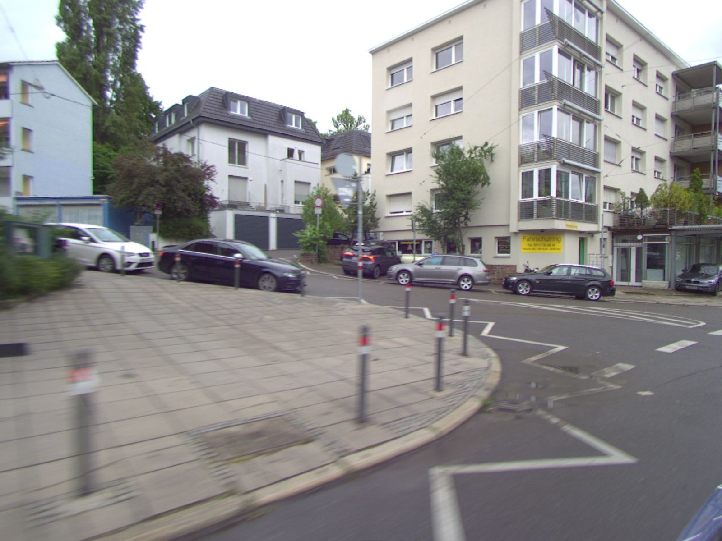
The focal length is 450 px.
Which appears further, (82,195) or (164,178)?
(82,195)

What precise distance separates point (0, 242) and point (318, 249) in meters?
17.6

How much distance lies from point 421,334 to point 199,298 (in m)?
5.50

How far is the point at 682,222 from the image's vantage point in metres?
23.1

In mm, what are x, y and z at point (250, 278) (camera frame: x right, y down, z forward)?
(-3282, 232, 13427)

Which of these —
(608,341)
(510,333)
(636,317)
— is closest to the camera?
(608,341)

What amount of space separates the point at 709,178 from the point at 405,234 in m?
20.9

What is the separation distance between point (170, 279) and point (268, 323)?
248 inches

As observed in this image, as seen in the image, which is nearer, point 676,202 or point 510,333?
point 510,333

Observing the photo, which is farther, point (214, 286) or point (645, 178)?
point (645, 178)

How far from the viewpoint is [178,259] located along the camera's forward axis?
12.8 m

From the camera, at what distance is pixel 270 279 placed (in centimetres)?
1329

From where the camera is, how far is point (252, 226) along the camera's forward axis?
108 ft

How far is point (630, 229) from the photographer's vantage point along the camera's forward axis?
2530cm

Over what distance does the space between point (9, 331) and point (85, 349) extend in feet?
6.28

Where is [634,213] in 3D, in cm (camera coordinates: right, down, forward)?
(1553, -308, 2502)

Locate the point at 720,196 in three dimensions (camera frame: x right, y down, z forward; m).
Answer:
(26.92, -5.31, 32.75)

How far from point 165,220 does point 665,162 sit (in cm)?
3373

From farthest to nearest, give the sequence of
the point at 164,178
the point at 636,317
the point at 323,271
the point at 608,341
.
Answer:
the point at 164,178 > the point at 323,271 > the point at 636,317 > the point at 608,341

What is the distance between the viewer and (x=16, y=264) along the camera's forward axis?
29.3 ft

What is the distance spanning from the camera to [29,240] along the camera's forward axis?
979 centimetres

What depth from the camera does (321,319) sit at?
347 inches

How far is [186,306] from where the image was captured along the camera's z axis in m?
9.48
